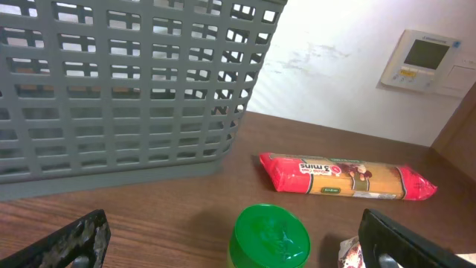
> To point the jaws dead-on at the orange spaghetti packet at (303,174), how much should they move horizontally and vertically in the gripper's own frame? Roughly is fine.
Right by 101 mm / down by 140 mm
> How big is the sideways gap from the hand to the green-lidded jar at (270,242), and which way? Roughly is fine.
Right by 27 mm
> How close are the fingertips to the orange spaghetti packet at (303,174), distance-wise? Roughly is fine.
296 mm
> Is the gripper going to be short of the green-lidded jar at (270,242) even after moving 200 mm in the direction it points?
No
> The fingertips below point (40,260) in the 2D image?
No
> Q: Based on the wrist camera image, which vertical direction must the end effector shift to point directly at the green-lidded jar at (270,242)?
Down
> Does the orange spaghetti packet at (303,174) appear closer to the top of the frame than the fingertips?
Yes
